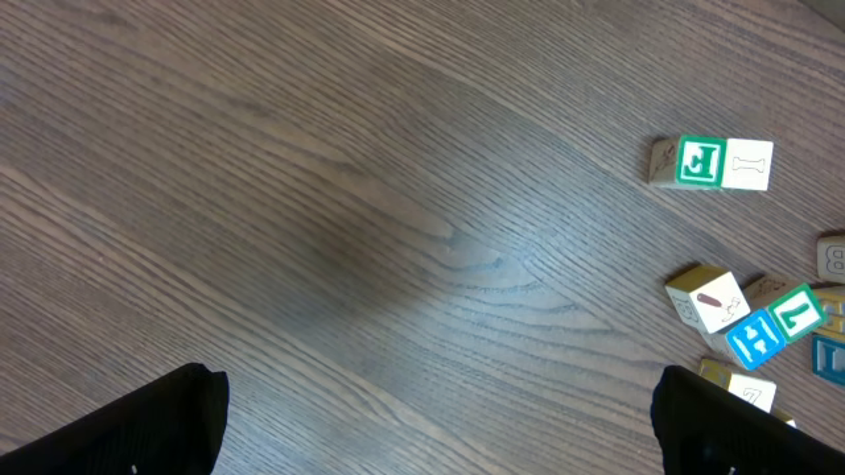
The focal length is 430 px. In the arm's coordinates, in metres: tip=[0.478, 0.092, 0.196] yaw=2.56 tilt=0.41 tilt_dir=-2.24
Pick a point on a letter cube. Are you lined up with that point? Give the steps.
Letter cube: pixel (705, 292)
Going straight down, the gripper lands at: (411, 274)
Error right in the picture ≈ 0.187 m
Error up in the picture ≈ -0.005 m
Picture right, in the arm's axes = (cos(yaw), sin(yaw)) = (cos(2.56), sin(2.56)) = (-0.836, 0.549)
Picture up, in the arm's axes = (-sin(yaw), cos(yaw)) = (-0.549, -0.836)
Move = error right × picture right + error up × picture up = 0.187 × (-0.836, 0.549) + (-0.005) × (-0.549, -0.836) = (-0.154, 0.107) m
New position = tip + move = (0.478, 0.092) + (-0.154, 0.107) = (0.324, 0.199) m
Length of the move = √((-0.154)² + 0.107²) = 0.188 m
Lined up (within 0.02 m)? 0.188 ≥ 0.02, so no
